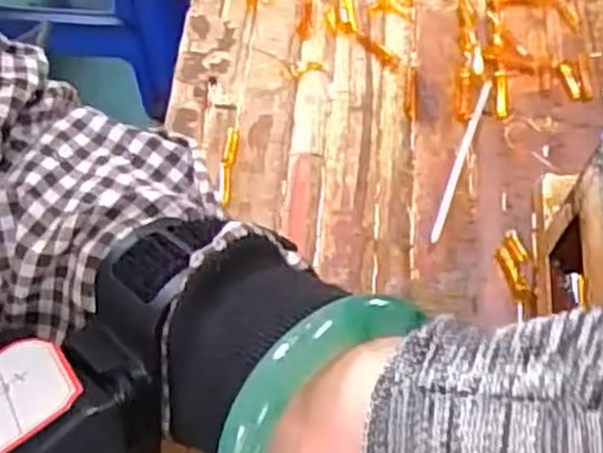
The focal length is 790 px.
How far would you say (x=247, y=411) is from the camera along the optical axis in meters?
0.177

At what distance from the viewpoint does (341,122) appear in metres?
0.414

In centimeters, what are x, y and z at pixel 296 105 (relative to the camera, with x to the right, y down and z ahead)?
(-0.2, -6.4, 41.9)

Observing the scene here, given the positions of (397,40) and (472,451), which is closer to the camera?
(472,451)

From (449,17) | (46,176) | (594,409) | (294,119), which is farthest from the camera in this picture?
(449,17)

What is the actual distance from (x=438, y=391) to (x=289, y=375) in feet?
0.115

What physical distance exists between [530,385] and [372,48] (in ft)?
1.033

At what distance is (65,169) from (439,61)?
244 millimetres

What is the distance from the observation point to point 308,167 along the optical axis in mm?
401

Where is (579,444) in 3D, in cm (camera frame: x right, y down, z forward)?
(4.9, 3.8, 14.3)

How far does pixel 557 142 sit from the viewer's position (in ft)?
1.359

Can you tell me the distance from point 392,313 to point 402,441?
0.038 meters

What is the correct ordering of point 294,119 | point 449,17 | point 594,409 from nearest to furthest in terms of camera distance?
point 594,409
point 294,119
point 449,17

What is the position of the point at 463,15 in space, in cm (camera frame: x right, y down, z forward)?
(9.5, -12.3, 45.8)

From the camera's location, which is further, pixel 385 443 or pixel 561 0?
pixel 561 0

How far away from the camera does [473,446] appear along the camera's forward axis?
15.2cm

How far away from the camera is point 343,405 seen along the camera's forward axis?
180mm

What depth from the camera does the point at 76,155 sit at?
0.906 feet

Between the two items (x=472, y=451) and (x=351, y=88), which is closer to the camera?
(x=472, y=451)

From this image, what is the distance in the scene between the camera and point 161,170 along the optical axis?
279 millimetres

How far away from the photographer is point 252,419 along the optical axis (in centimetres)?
17.7

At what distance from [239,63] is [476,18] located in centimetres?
14.1
